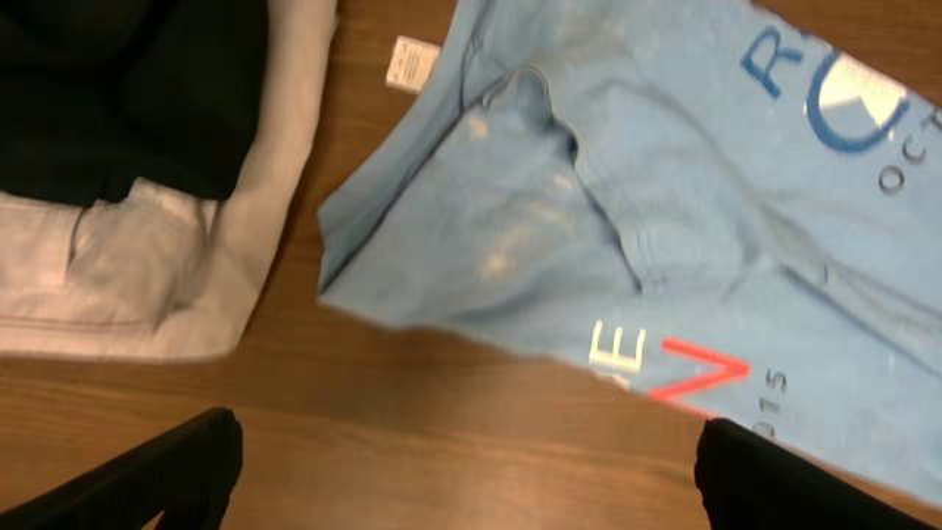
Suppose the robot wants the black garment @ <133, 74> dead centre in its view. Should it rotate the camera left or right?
Left.
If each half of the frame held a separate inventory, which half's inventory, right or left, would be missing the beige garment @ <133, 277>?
Right.
